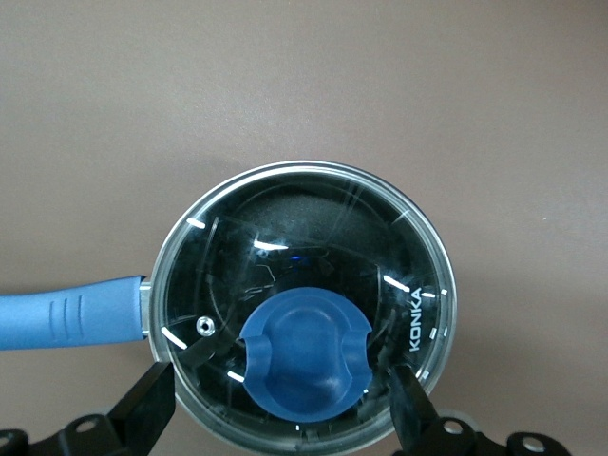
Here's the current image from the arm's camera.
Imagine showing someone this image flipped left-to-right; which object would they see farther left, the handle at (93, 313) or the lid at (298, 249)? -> The lid
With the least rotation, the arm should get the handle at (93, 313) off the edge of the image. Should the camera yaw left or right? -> Right
